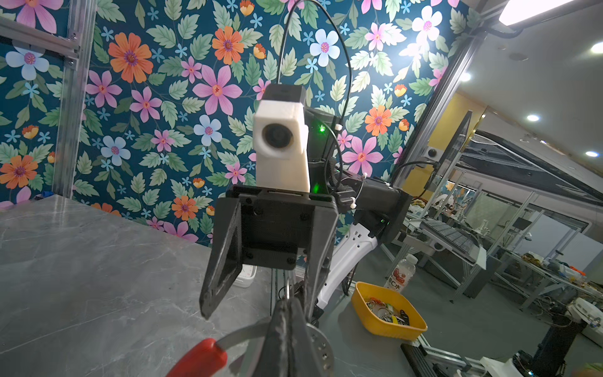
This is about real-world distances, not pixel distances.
the point at (318, 86) / the point at (271, 62) distance: 6.2 inches
depth at the point at (77, 169): 26.8 inches
the point at (407, 332) camera range: 26.5 inches
line length the point at (77, 169) to the point at (370, 324): 41.1 inches
true distance the point at (343, 305) to the point at (108, 353): 24.7 inches
depth gap the point at (343, 305) vs the point at (271, 62): 4.0 inches
the point at (318, 86) vs the point at (108, 353) farther: The point at (318, 86)
range to the point at (370, 324): 25.8 inches
